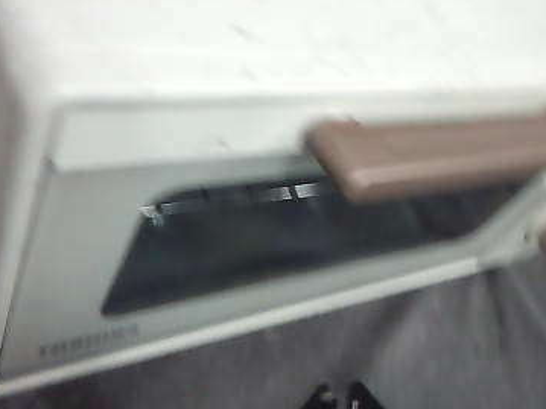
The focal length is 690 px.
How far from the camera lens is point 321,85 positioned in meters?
0.201

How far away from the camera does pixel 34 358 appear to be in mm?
282

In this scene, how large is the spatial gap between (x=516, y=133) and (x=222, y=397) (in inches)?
7.95

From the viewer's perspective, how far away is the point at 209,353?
37.0 cm

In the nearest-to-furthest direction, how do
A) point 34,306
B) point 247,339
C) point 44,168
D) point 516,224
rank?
1. point 44,168
2. point 34,306
3. point 247,339
4. point 516,224

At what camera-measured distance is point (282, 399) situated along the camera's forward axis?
1.207ft

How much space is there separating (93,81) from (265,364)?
0.797 feet

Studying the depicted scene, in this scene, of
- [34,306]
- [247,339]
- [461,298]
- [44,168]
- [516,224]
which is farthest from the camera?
[461,298]

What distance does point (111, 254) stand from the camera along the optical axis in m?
0.236

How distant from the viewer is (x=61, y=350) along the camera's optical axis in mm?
288

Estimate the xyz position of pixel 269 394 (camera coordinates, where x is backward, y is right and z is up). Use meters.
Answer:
(-0.367, -0.002, -0.102)

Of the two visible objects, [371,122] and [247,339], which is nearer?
[371,122]

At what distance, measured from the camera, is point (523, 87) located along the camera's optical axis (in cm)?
25.1

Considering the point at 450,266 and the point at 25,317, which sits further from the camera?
the point at 450,266

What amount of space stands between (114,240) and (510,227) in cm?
27.0

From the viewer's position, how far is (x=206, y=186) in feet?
0.725

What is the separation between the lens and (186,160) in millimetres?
202

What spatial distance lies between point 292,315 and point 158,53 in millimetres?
226

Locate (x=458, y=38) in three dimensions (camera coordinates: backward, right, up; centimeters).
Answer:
(-24.8, 6.7, 6.0)

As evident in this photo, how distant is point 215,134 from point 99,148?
1.25 inches

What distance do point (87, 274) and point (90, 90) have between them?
92 millimetres

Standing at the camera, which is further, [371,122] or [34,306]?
[34,306]

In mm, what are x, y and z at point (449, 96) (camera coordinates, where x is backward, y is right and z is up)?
(-232, 60, 37)
